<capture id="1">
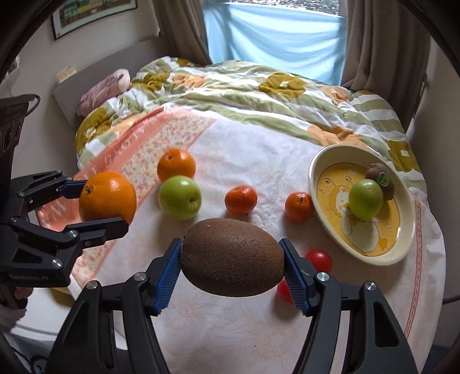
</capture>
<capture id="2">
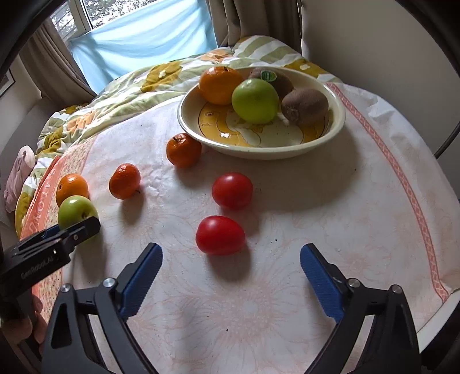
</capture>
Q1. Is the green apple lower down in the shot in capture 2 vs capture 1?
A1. no

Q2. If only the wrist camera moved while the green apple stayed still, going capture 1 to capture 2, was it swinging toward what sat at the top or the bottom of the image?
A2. the bottom

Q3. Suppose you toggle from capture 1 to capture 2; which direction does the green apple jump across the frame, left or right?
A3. right

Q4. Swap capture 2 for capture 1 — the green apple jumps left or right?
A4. left

